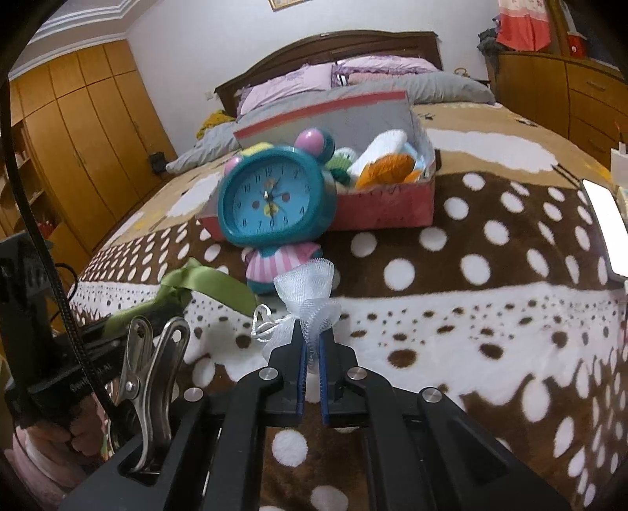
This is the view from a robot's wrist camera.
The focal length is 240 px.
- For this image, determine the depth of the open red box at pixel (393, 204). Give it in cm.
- 20 cm
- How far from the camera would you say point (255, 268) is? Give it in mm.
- 199 mm
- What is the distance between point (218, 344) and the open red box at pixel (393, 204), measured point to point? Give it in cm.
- 20 cm
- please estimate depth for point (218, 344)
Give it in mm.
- 202 mm
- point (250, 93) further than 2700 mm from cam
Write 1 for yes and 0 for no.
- 0
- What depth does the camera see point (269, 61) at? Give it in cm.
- 157 cm
